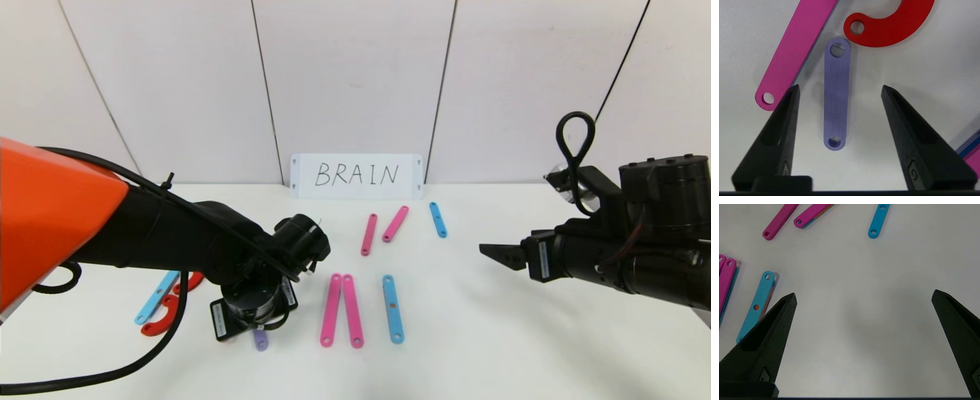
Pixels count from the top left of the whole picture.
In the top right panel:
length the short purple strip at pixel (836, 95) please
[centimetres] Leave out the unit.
8.9

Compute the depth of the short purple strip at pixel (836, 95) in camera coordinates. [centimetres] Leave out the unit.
13.2

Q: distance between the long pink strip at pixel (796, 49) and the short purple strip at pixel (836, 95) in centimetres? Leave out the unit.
4.4

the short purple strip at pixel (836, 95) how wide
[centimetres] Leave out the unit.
1.8

